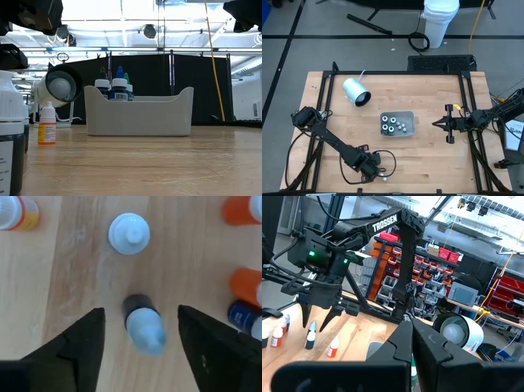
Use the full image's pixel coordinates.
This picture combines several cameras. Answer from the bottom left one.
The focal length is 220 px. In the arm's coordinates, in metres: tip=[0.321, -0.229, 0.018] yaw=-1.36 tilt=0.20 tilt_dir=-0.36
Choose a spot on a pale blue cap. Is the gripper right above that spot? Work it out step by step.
Pale blue cap: pixel (142, 326)
Where the gripper would land: (139, 311)
Gap right in the image ≈ -0.004 m
Gap up in the image ≈ 0.002 m
Image right, in the arm's axes = (cos(yaw), sin(yaw)) = (cos(-1.36), sin(-1.36)) = (0.209, -0.978)
Image up, in the arm's axes = (-sin(yaw), cos(yaw)) = (0.978, 0.209)
Move = gap right * image right + gap up * image up = -0.004 * (0.209, -0.978) + 0.002 * (0.978, 0.209) = (0.001, 0.004) m
Target = tip + move = (0.321, -0.229) + (0.001, 0.004) = (0.322, -0.225) m
Length of the move = sqrt(0.001^2 + 0.004^2) = 0.004 m
Lined up (within 0.02 m)? 0.004 < 0.02, so yes
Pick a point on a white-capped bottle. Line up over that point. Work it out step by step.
White-capped bottle: pixel (129, 233)
Where the gripper would land: (139, 311)
Gap right in the image ≈ -0.009 m
Gap up in the image ≈ 0.039 m
Image right, in the arm's axes = (cos(yaw), sin(yaw)) = (cos(-1.36), sin(-1.36)) = (0.209, -0.978)
Image up, in the arm's axes = (-sin(yaw), cos(yaw)) = (0.978, 0.209)
Move = gap right * image right + gap up * image up = -0.009 * (0.209, -0.978) + 0.039 * (0.978, 0.209) = (0.036, 0.017) m
Target = tip + move = (0.321, -0.229) + (0.036, 0.017) = (0.357, -0.212) m
Length of the move = sqrt(0.036^2 + 0.017^2) = 0.040 m
Lined up before the move (within 0.02 m)? 0.040 >= 0.02, so no
